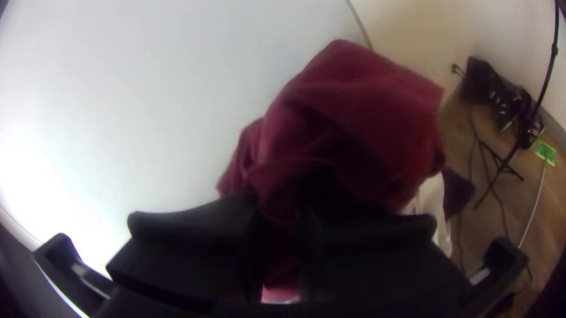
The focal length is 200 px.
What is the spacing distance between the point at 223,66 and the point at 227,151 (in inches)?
8.91

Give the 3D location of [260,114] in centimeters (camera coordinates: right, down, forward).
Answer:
(-5.9, -5.2, 50.7)

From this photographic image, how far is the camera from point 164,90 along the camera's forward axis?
38.0 cm

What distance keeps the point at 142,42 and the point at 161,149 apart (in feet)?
0.87

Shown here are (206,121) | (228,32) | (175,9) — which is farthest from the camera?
(206,121)

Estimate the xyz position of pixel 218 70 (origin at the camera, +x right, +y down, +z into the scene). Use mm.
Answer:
(-141, -139, 409)

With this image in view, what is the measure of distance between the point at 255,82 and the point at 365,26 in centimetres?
34.7

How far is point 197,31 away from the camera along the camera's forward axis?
1.132 feet

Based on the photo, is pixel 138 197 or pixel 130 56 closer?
pixel 130 56

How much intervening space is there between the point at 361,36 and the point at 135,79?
1.907 ft

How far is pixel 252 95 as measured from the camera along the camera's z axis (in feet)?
1.55

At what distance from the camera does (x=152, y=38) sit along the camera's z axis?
311mm

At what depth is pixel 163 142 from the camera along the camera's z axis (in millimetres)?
441

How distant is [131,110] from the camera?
365 mm

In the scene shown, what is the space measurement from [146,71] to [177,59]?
7.4 cm

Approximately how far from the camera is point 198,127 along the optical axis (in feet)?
1.51

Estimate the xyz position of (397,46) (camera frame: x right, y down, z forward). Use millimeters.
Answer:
(306, -237, 444)

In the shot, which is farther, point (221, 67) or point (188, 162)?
point (188, 162)

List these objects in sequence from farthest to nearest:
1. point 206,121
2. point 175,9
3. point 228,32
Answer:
point 206,121 → point 228,32 → point 175,9

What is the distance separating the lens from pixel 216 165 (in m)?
0.54

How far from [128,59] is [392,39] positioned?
0.65 metres

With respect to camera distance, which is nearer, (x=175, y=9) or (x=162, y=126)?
(x=175, y=9)

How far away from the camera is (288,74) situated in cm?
47.9
